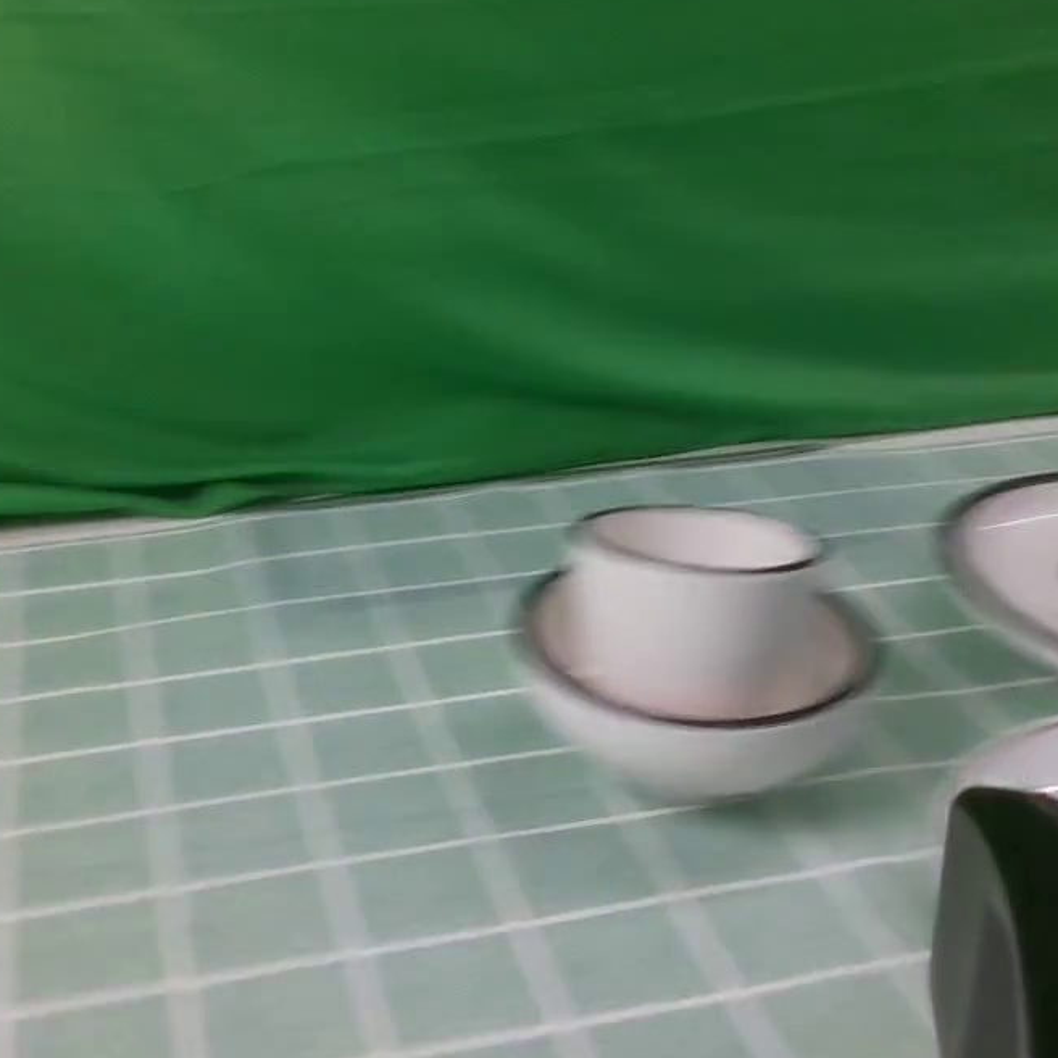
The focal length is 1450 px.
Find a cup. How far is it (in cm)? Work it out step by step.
Location: (691, 573)
Edges: (573, 613), (816, 613)
Apparent size = 816 − 573 = 243 px
True size ≈ 7.4 cm
Depth = focal length × true size / apparent size = 1450 × 7.4 / 243 = 44.2 cm
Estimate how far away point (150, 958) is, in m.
0.402
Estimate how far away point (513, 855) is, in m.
0.442
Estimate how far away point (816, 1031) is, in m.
0.379
